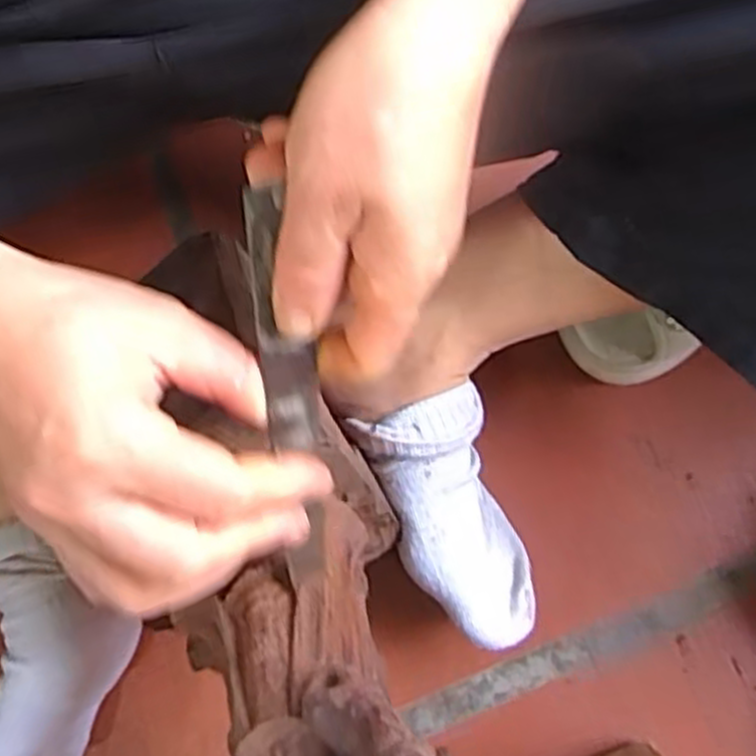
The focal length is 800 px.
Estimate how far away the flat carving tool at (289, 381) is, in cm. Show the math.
Opposite edges: (262, 183), (316, 572)
Physical size across the view ≈ 13.6 cm
Apparent size = √((316 − 262)² + (572 − 183)²) = 393 px
Depth = focal length × physical size ÷ apparent size = 800 × 13.6 ÷ 393 = 27.7 cm
